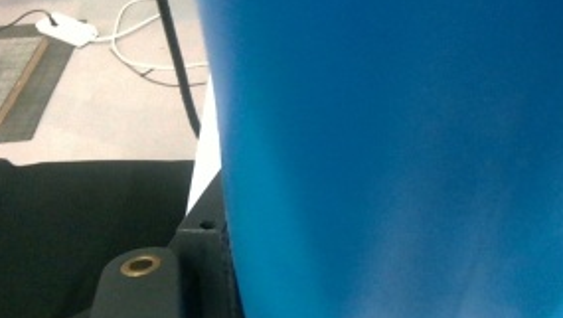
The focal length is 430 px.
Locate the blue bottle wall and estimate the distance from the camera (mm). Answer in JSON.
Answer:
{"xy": [419, 151], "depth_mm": 44}

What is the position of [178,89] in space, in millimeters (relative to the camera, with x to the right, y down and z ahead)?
(-325, -222, 1430)

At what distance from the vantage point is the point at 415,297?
0.06 m

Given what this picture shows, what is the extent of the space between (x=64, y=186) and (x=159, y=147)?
2.967 ft

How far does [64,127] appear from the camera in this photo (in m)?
1.41

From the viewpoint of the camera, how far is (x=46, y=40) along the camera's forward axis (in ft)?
5.76

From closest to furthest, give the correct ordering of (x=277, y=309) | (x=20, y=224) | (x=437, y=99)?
(x=437, y=99) < (x=277, y=309) < (x=20, y=224)

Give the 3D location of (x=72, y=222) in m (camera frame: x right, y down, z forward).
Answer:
(-0.168, 0.051, 0.368)

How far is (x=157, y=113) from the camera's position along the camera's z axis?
1.38 m

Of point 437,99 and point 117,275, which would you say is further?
point 117,275

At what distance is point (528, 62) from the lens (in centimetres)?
3.8

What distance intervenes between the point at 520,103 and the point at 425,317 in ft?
0.11

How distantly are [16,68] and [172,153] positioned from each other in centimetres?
78.6

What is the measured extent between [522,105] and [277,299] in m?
0.04

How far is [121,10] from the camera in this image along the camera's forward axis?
179.9cm

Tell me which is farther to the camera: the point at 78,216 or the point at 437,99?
the point at 78,216

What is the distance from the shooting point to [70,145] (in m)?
1.35

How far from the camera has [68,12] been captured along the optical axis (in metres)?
1.86
